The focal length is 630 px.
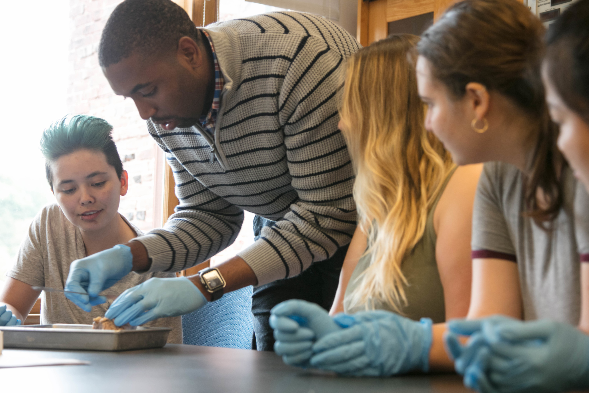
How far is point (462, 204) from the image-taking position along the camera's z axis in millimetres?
1060

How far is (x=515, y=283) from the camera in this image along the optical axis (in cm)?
88

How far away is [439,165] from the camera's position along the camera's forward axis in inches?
46.3

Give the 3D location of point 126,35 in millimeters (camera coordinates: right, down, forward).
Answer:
(-356, -340, 1345)

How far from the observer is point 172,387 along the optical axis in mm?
754

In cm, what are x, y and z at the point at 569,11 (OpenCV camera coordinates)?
(30, -20, 68)

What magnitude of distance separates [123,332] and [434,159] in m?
0.65

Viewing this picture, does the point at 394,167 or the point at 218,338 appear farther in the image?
the point at 218,338

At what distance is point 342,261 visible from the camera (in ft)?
5.17

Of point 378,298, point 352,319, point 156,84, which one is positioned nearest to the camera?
point 352,319

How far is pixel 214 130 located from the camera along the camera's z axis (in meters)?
1.53

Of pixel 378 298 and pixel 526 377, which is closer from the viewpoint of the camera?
pixel 526 377

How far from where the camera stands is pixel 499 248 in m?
0.88

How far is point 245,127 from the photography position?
1.51 meters

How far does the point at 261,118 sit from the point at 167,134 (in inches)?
12.3

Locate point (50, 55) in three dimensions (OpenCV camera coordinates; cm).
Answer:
(-100, -57, 260)

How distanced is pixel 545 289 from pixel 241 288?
0.95 meters

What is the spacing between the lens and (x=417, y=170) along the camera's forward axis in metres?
1.20

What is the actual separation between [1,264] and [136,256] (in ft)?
4.01

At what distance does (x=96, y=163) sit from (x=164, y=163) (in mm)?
964

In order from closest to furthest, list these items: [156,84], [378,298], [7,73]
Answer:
[378,298] < [156,84] < [7,73]

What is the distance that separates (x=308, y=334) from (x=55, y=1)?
89.9 inches

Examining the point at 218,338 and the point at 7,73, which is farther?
the point at 7,73
